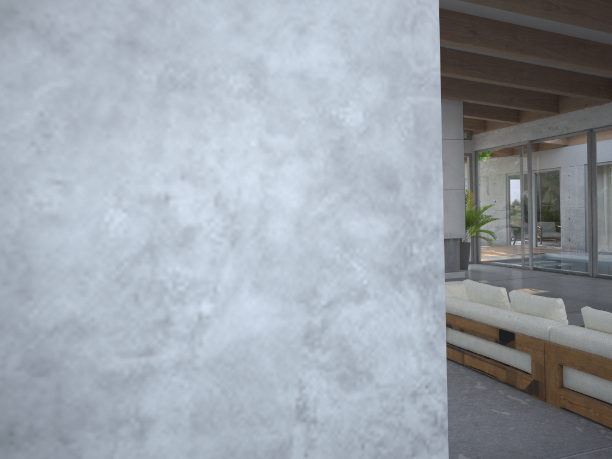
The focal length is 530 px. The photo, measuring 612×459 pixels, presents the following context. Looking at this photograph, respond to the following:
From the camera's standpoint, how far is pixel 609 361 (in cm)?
311

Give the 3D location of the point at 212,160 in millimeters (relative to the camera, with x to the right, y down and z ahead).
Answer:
(-99, -73, 562)

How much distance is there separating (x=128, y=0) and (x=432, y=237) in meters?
0.43

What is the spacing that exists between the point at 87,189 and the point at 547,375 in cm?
371

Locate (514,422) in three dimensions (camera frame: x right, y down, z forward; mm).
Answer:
(1292, 1196, 3287)

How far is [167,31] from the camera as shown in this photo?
544mm

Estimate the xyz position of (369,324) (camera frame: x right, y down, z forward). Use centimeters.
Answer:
(7, 11, 63)

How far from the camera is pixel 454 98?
31.3ft

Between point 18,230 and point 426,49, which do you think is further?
point 426,49

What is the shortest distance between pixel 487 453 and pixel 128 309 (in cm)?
285

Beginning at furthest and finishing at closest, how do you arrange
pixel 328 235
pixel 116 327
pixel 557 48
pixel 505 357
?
pixel 557 48
pixel 505 357
pixel 328 235
pixel 116 327

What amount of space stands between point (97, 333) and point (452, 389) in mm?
3779

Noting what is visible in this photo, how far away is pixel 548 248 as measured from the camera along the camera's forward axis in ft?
35.7

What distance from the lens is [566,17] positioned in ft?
19.1

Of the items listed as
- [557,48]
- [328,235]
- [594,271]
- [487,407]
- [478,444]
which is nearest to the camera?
[328,235]

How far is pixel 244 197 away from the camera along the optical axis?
573mm

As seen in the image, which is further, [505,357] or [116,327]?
[505,357]

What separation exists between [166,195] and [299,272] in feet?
0.55

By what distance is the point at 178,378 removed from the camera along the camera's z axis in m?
0.55

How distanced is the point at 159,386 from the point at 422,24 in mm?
514

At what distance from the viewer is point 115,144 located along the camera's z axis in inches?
20.8

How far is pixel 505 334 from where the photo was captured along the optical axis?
395 centimetres
